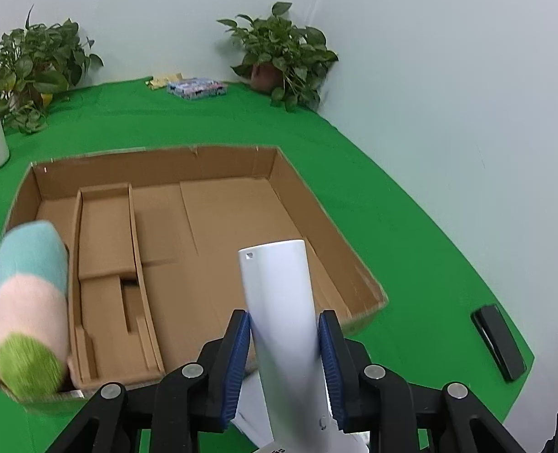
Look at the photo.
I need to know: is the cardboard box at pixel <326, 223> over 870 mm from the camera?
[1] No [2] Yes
1
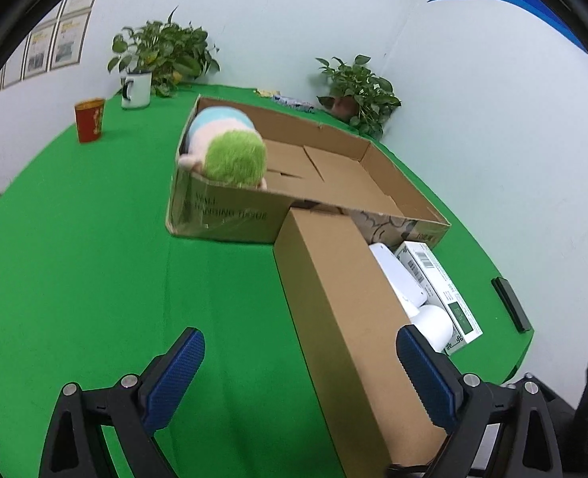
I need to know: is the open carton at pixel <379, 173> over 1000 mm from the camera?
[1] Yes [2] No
2
